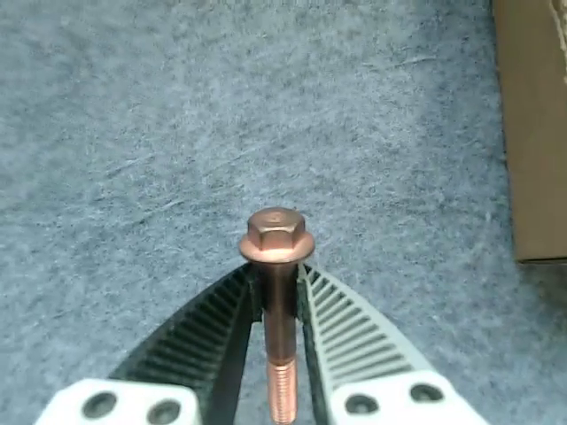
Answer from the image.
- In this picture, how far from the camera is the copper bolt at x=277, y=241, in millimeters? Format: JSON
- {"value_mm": 113}
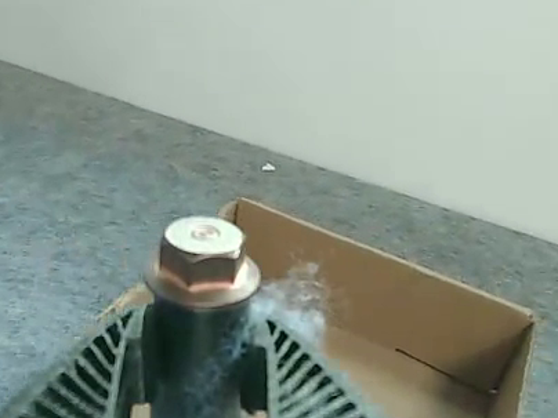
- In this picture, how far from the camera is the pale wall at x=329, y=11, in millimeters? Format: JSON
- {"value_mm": 428}
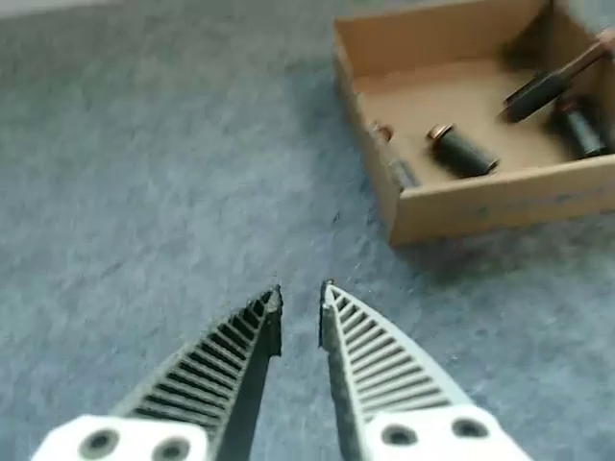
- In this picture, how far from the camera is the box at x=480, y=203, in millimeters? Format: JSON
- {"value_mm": 211}
